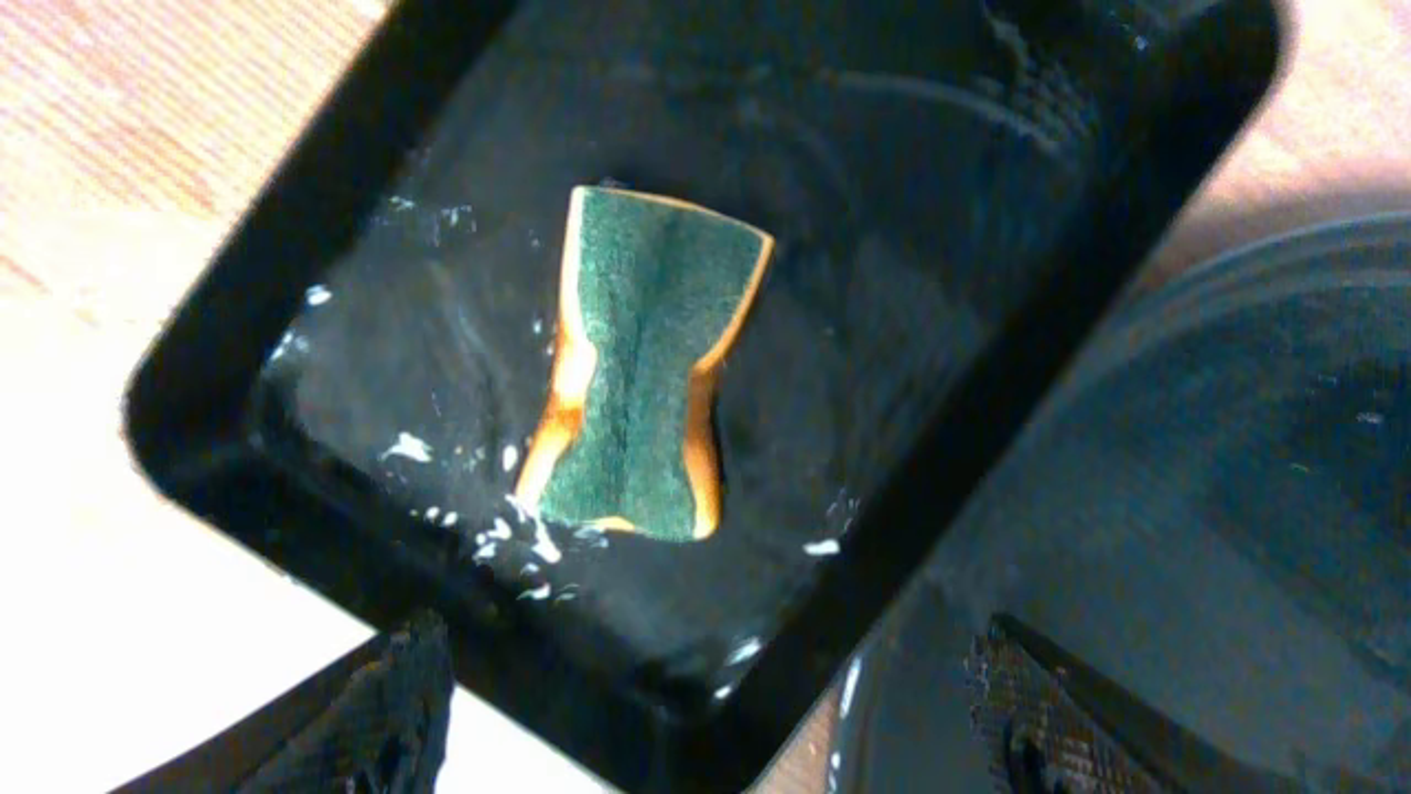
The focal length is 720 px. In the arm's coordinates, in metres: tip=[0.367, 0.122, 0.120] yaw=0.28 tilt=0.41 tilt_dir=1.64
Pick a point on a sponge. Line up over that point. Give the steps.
Sponge: at (664, 261)
Spot straight below the gripper: (672, 497)
Gap right in the picture ≈ -0.003 m
Gap up in the picture ≈ 0.066 m
Picture right, in the arm's axes = (cos(yaw), sin(yaw)) = (cos(0.28), sin(0.28)) = (0.961, 0.276)
Picture up, in the arm's axes = (-sin(yaw), cos(yaw)) = (-0.276, 0.961)
Move = gap right × picture right + gap up × picture up = -0.003 × (0.961, 0.276) + 0.066 × (-0.276, 0.961) = (-0.021, 0.063) m
Target = tip + move = (0.367, 0.122) + (-0.021, 0.063) = (0.346, 0.185) m
Length of the move = √((-0.021)² + 0.063²) = 0.066 m
Lined up already (within 0.02 m)? 0.066 ≥ 0.02, so no
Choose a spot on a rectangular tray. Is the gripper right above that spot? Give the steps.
Rectangular tray: at (962, 146)
Spot straight below the gripper: (672, 497)
Gap right in the picture ≈ 0.089 m
Gap up in the picture ≈ 0.106 m
Picture right, in the arm's axes = (cos(yaw), sin(yaw)) = (cos(0.28), sin(0.28)) = (0.961, 0.276)
Picture up, in the arm's axes = (-sin(yaw), cos(yaw)) = (-0.276, 0.961)
Move = gap right × picture right + gap up × picture up = 0.089 × (0.961, 0.276) + 0.106 × (-0.276, 0.961) = (0.056, 0.126) m
Target = tip + move = (0.367, 0.122) + (0.056, 0.126) = (0.423, 0.248) m
Length of the move = √(0.056² + 0.126²) = 0.138 m
Lined up (within 0.02 m)? 0.138 ≥ 0.02, so no
